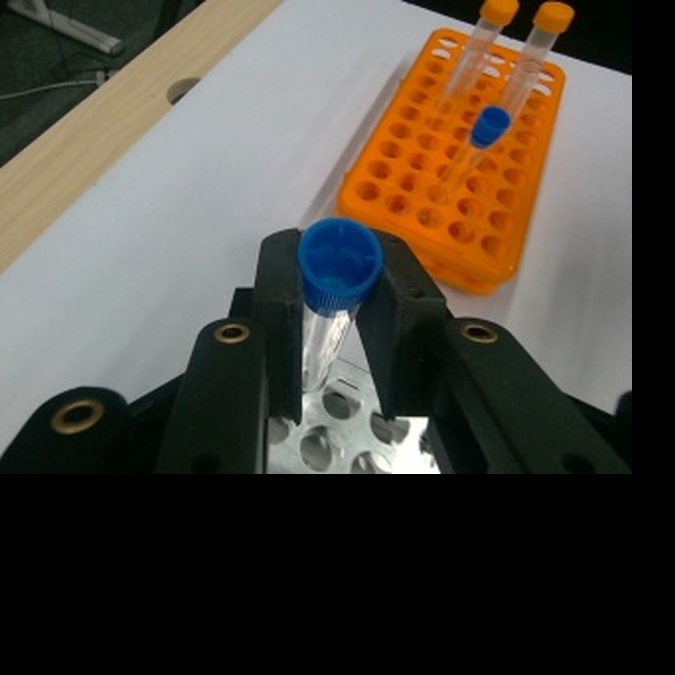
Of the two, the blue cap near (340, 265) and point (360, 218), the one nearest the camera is the blue cap near (340, 265).
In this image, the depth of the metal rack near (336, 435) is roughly 190 mm.
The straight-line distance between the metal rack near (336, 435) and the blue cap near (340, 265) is 126 mm.
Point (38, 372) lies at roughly 256 mm from the camera.
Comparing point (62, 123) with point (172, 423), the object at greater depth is point (62, 123).
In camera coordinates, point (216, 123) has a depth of 382 mm.
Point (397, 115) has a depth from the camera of 340 mm.
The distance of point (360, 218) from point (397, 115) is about 103 mm.
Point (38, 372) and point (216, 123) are 241 mm apart.
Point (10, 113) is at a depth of 1258 mm.
